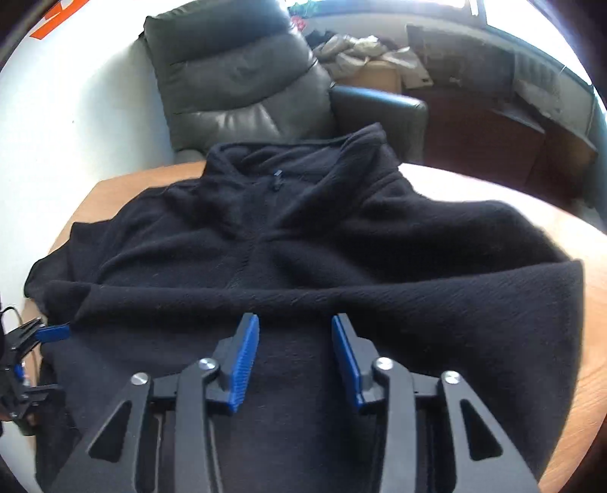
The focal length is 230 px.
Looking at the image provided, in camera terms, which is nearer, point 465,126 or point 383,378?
point 383,378

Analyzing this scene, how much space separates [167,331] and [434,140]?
108.3 centimetres

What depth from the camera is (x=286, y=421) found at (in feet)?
0.312

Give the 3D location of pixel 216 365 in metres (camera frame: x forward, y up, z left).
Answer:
(0.073, -0.037, 0.028)

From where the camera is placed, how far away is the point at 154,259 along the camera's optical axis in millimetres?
180

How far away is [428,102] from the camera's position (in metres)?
0.656

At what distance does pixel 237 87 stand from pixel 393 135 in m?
0.514

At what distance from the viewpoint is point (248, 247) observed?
17.8 centimetres

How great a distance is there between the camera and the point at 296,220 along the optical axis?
17.1 centimetres

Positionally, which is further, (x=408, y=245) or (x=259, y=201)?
(x=259, y=201)

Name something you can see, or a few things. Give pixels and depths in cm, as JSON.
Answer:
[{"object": "black fleece zip jacket", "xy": [295, 243], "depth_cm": 16.9}, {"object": "grey leather armchair", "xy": [235, 76], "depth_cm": 56.4}, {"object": "round wooden table", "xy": [114, 193], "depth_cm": 37.2}]

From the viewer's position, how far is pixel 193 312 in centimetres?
13.0

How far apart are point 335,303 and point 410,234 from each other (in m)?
0.065

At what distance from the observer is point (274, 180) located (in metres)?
0.218

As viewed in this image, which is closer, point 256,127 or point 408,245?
point 408,245

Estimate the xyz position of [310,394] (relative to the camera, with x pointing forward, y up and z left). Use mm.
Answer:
(105, -69, -7)

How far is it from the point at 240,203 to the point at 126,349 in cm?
15.6

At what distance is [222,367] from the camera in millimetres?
74
